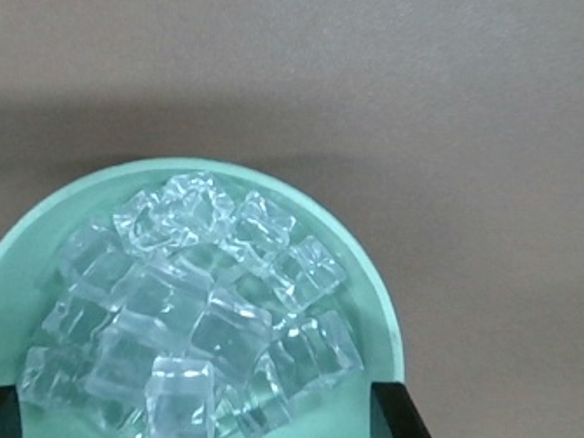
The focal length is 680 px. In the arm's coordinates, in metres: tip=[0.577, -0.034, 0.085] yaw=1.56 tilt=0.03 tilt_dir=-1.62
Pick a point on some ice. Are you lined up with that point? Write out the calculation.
Ice: pixel (185, 323)
Spot straight below the gripper: (209, 318)
Gap right in the image ~ -0.008 m
Gap up in the image ~ -0.002 m
Image right, in the arm's axes = (cos(yaw), sin(yaw)) = (cos(1.56), sin(1.56)) = (0.011, 1.000)
Image up, in the arm's axes = (-sin(yaw), cos(yaw)) = (-1.000, 0.011)
Move = gap right * image right + gap up * image up = -0.008 * (0.011, 1.000) + (-0.002) * (-1.000, 0.011) = (0.002, -0.008) m
Target = tip + move = (0.577, -0.034) + (0.002, -0.008) = (0.579, -0.042) m
Length of the move = sqrt(0.002**2 + (-0.008)**2) = 0.008 m
Lined up (within 0.02 m)? 0.008 < 0.02, so yes
